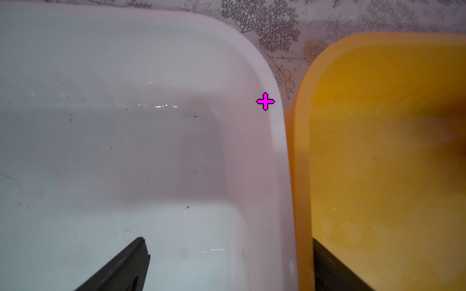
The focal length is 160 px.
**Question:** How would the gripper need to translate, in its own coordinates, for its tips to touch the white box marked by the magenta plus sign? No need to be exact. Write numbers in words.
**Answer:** Two centimetres to the right, seven centimetres up, three centimetres forward.

